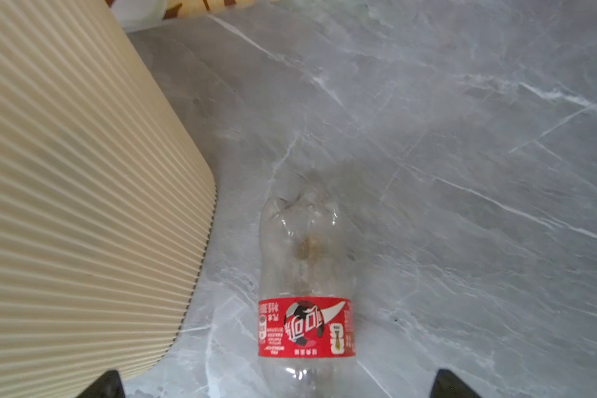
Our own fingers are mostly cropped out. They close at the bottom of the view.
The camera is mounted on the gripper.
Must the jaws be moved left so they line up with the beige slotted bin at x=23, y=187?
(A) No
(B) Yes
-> (B)
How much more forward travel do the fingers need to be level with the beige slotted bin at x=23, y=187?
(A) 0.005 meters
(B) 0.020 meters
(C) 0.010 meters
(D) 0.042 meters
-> (D)
